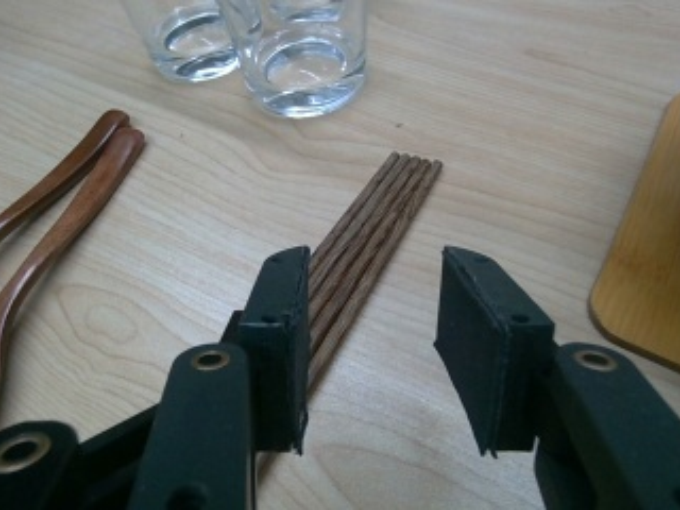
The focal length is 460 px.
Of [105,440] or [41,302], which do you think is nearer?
[105,440]

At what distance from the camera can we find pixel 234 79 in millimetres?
256

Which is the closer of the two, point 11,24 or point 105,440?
point 105,440

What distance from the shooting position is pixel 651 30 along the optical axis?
0.243 meters

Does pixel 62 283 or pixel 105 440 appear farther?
pixel 62 283

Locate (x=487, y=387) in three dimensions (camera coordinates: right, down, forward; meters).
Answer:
(0.025, 0.023, 0.078)

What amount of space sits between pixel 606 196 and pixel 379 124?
104 millimetres

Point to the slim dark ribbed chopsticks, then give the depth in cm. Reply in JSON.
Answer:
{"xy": [370, 241], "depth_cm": 18.1}

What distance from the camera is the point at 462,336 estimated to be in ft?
0.297

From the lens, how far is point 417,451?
0.462 feet

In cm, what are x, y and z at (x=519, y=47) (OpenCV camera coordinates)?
(9.6, -11.1, 24.6)

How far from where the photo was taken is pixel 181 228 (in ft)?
0.655

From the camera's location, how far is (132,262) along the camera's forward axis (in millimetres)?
192

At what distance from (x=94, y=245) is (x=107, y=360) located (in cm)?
5.7

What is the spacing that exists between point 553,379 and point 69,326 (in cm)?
17.5

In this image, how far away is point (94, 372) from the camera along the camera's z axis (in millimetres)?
166

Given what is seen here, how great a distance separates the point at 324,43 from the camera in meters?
0.207

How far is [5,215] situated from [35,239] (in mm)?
15
